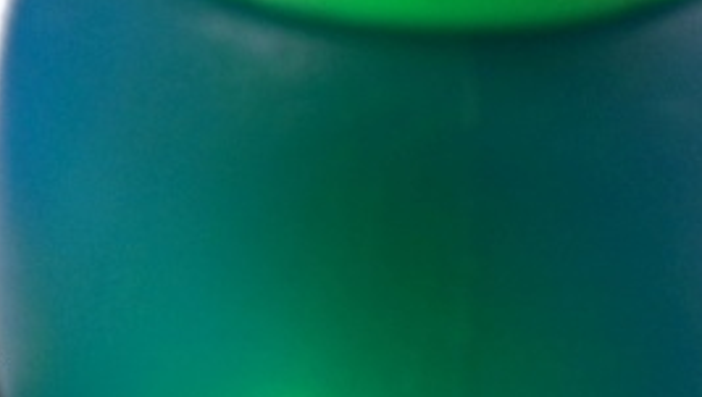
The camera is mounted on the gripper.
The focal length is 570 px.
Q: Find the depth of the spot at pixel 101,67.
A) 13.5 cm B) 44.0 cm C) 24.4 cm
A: C) 24.4 cm
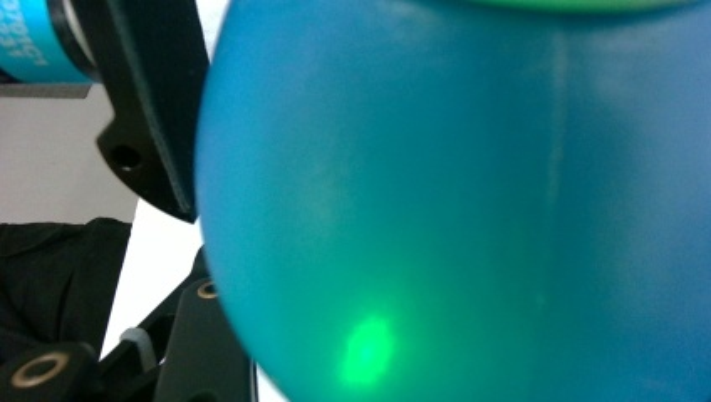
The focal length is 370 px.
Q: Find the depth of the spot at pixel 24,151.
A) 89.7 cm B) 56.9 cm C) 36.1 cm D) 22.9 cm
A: A) 89.7 cm
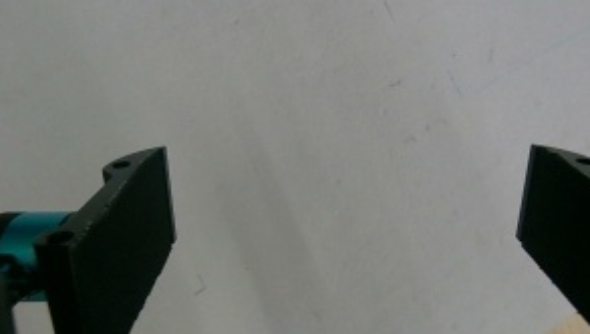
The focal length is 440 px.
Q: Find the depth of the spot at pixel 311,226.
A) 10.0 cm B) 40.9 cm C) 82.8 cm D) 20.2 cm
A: D) 20.2 cm
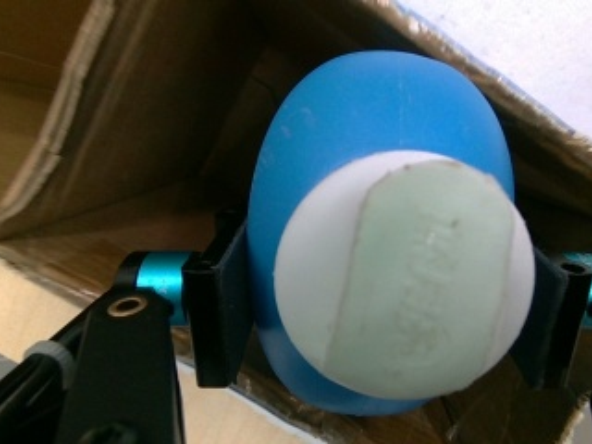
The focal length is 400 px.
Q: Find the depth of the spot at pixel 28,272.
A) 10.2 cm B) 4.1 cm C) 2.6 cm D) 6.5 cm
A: A) 10.2 cm
